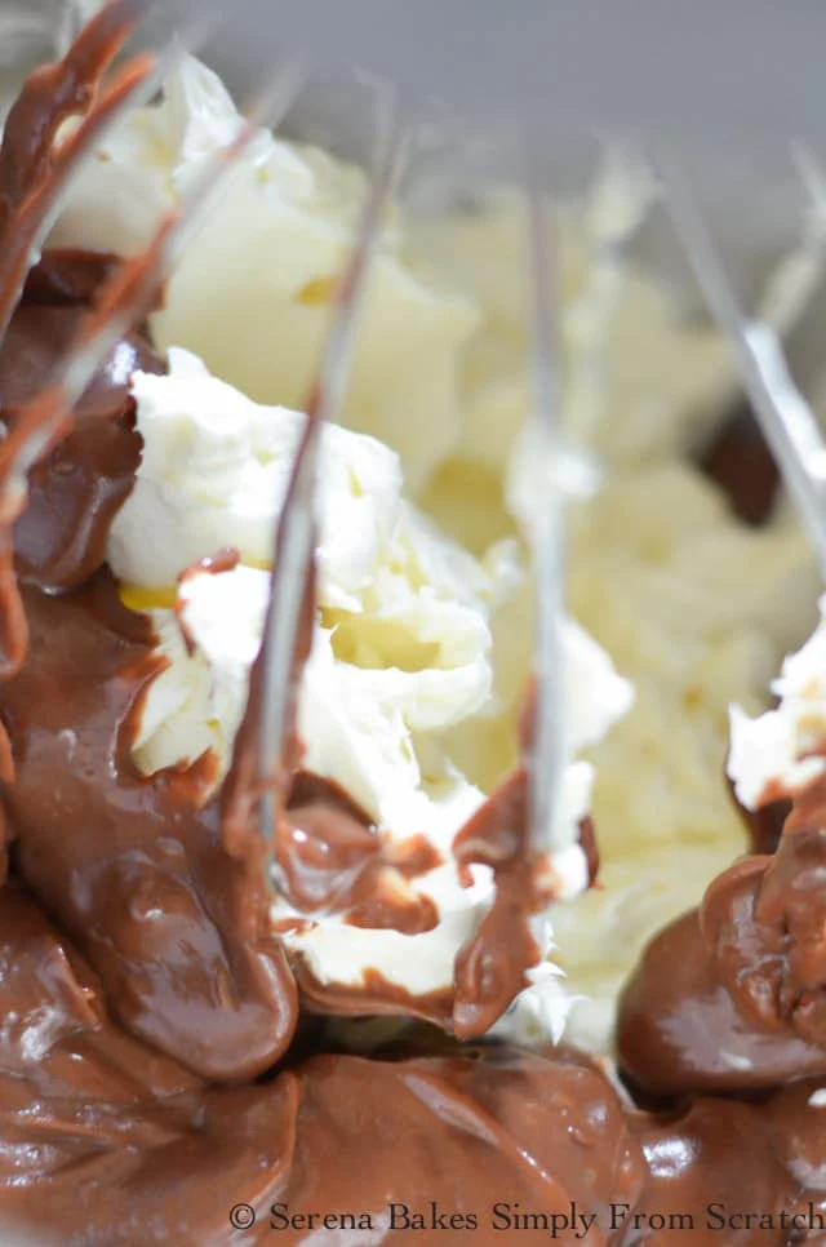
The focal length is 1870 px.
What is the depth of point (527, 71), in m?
0.13
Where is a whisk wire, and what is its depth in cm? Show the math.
Location: (303, 471)
Opposite edges: (271, 865), (387, 97)
Size in the image = sqrt((387 - 271)**2 + (865 - 97)**2) = 777 px
Actual size ~ 6.7 cm
Distance from the camera = focal length * actual size / size in the image = 1870 * 6.7 / 777 = 16.1 cm
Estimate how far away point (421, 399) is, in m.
0.24
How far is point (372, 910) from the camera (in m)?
0.18
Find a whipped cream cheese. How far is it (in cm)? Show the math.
Location: (351, 665)
Opposite edges: (145, 376), (563, 1021)
Size in the image = sqrt((563 - 145)**2 + (1021 - 376)**2) = 769 px
Actual size ~ 7.8 cm
Distance from the camera = focal length * actual size / size in the image = 1870 * 7.8 / 769 = 19.0 cm
